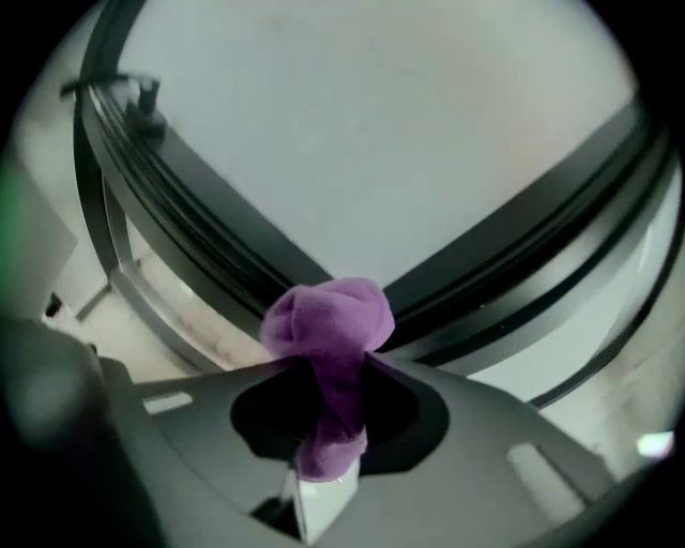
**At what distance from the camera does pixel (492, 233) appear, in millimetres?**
About 160 millimetres.

